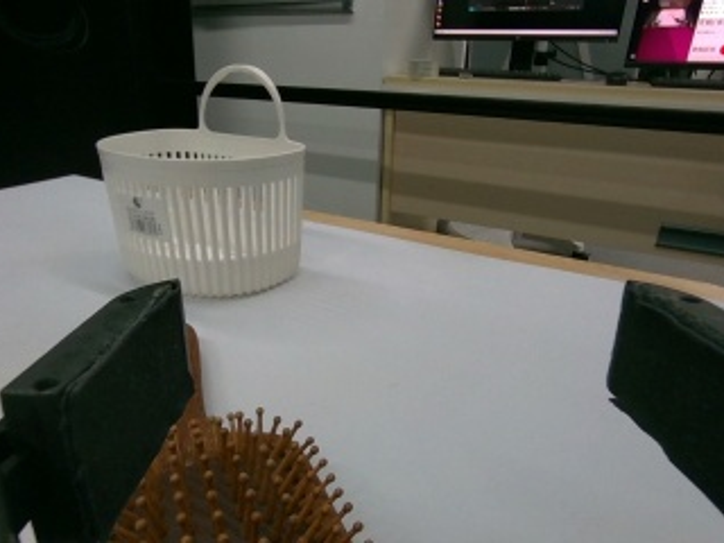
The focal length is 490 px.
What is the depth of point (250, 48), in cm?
162.3
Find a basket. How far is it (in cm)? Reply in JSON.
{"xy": [204, 186], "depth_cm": 31.6}
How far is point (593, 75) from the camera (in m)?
1.639
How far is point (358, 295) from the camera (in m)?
0.369
